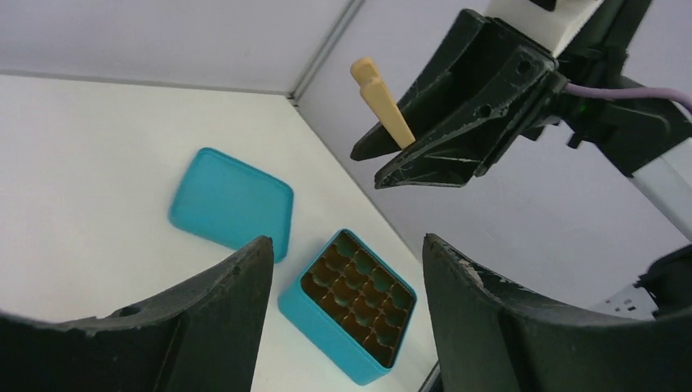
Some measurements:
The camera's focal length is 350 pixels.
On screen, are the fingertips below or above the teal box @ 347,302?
above
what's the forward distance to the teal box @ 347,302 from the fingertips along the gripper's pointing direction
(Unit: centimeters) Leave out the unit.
12.5
